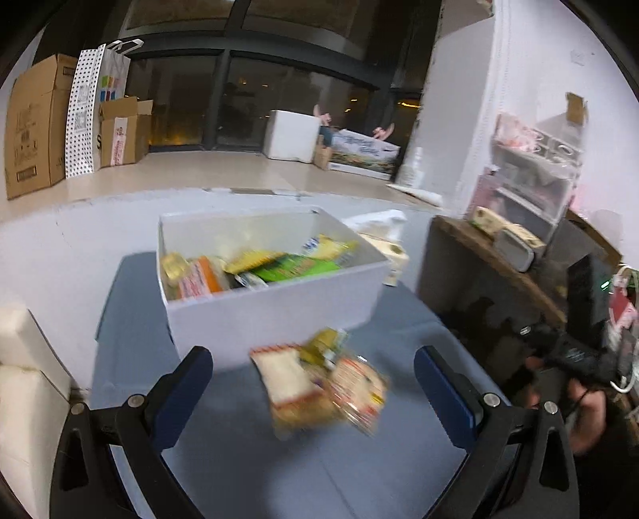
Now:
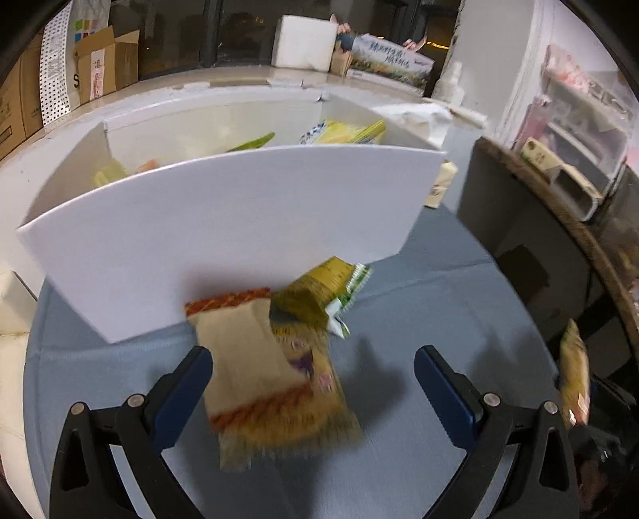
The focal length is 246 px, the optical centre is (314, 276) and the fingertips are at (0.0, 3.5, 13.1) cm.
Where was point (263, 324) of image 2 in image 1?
[296, 361]
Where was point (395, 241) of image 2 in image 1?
[364, 315]
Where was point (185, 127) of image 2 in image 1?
[221, 230]
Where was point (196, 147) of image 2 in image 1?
[228, 245]
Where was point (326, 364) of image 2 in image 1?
[328, 383]
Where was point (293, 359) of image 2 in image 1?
[312, 379]
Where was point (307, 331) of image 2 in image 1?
[315, 367]
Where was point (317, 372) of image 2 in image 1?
[325, 387]
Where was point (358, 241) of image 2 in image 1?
[342, 317]
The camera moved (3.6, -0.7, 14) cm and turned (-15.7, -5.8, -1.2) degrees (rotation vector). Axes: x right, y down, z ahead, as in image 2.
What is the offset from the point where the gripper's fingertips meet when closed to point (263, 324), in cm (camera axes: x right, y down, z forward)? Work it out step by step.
Match in image 1: (296, 361)
Lens distortion: small
Corrected for the turn = (296, 361) rotated by (15.7, 5.8, 1.2) degrees = (320, 290)
Shift in x = 320 - 263 = 57 px
Pixels from centre = 320 - 314 = 6 px
Depth = (focal length * move right - pixels from centre * move ahead) / shift = (246 * 3.6 - 6 * 14) / 57 = (885.6 - 84) / 57 = 801.6 / 57 = 14.1 cm
Right of the camera = (x - centre x) * depth / focal length = (263 - 314) * 14.1 / 246 = -2.9 cm
Down from the camera = (y - centre y) * depth / focal length = (324 - 276) * 14.1 / 246 = 2.8 cm
Offset = (right, down, depth) - fingertips = (-2.9, 2.8, 14.1) - (0.0, 3.5, 13.1) = (-2.9, -0.7, 1.0) cm
Is that point where the fingertips would close? maybe
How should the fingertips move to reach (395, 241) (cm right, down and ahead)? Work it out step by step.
Match in image 1: (364, 315)
Lens distortion: small
Corrected for the turn = (364, 315) rotated by (15.7, 5.8, 1.2) degrees = (390, 249)
Shift in y = 249 - 241 = 8 px, too small to triangulate
Depth ≈ 22.3 cm
Right of the camera ≈ 7.6 cm
Down from the camera ≈ -3.3 cm
Offset = (right, down, depth) - fingertips = (7.6, -3.3, 22.3) - (0.0, 3.5, 13.1) = (7.6, -6.8, 9.2) cm
Is that point where the fingertips would close? no
